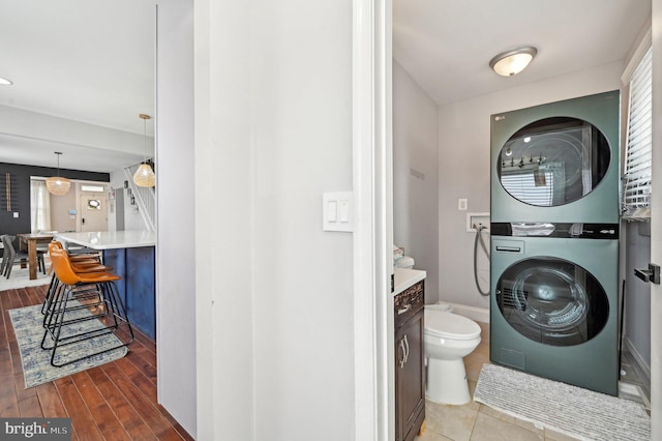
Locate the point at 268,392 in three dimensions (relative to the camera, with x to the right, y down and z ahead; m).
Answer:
(-0.25, 0.69, 1.10)

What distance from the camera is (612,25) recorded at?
1841 millimetres

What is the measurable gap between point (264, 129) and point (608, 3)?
224 cm

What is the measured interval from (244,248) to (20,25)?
2.96 m

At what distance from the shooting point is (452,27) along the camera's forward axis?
1890 mm

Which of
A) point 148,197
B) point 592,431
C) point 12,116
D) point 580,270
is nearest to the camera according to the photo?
point 592,431

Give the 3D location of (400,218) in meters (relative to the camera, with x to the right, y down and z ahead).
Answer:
(0.59, -0.01, 2.31)

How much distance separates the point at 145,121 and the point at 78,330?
3.23m

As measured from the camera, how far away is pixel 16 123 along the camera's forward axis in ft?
12.2

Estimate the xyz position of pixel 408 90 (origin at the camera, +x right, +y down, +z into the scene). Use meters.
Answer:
(0.69, -1.16, 2.45)

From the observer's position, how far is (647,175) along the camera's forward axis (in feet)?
5.23

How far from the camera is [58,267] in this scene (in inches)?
87.0

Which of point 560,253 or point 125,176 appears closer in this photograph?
point 560,253

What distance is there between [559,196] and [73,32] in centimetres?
395

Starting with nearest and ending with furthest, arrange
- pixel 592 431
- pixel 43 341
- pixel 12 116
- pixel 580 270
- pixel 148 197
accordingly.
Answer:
pixel 592 431 → pixel 580 270 → pixel 43 341 → pixel 12 116 → pixel 148 197

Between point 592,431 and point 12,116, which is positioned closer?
point 592,431

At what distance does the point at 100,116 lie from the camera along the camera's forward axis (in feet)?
13.5

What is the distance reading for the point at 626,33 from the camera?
191 centimetres

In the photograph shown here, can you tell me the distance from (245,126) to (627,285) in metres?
2.89

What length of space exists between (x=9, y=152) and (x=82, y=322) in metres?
5.51

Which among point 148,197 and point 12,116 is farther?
point 148,197

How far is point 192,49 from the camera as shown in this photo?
4.34 feet

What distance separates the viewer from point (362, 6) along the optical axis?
816 millimetres
